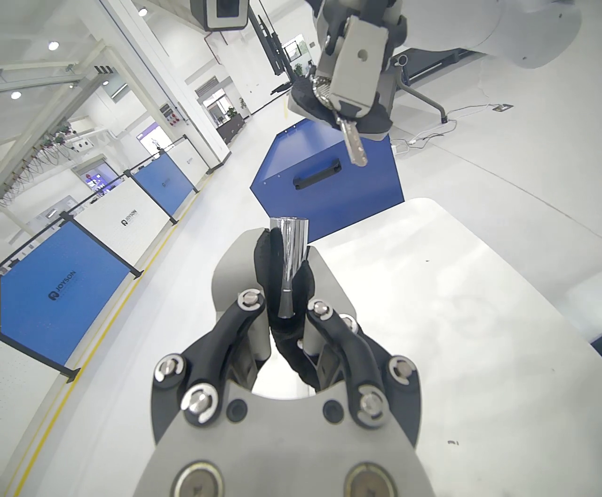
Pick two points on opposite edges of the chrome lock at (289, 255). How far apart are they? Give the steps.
Real size ≈ 4.9 cm
Opposite edges: (289, 217), (289, 317)
Size in the image = 317 - 217 = 100 px
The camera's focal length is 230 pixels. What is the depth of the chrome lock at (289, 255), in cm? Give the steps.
Distance from the camera = focal length · real size / size in the image = 230 · 4.9 / 100 = 11.3 cm
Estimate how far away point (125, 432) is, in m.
1.28
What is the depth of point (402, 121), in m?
2.53
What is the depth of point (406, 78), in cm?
320.1
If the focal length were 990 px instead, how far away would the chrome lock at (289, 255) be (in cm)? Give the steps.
Distance from the camera = focal length · real size / size in the image = 990 · 4.9 / 100 = 48.5 cm
